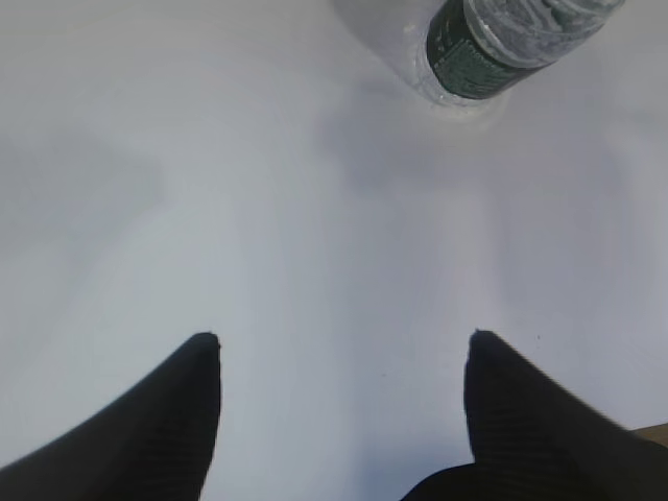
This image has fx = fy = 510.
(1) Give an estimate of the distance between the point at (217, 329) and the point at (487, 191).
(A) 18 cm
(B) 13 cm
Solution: A
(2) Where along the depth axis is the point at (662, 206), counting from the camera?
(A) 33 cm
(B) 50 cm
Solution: A
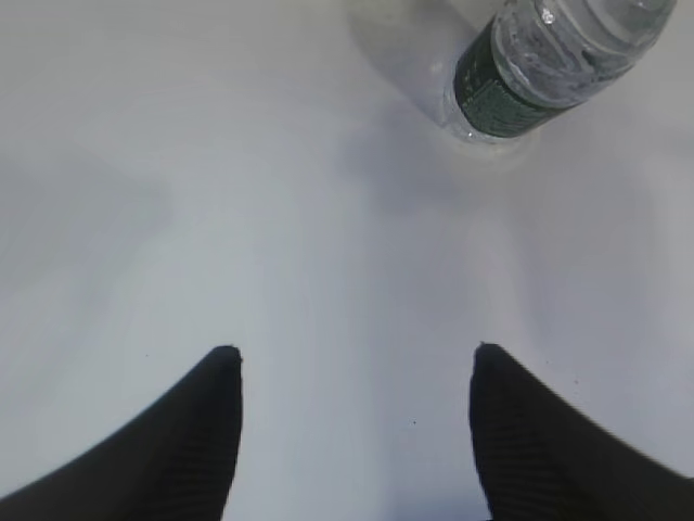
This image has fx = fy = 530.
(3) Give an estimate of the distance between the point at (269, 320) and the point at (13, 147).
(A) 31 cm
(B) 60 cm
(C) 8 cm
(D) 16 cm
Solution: D
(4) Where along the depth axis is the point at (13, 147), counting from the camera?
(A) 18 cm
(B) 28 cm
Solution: B
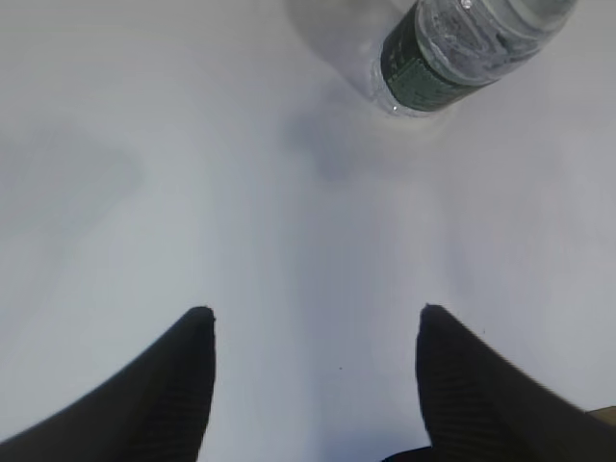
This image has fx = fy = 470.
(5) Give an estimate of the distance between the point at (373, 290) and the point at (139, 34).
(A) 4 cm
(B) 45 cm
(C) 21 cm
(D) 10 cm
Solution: C
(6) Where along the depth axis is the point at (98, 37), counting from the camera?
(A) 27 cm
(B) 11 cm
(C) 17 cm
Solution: A
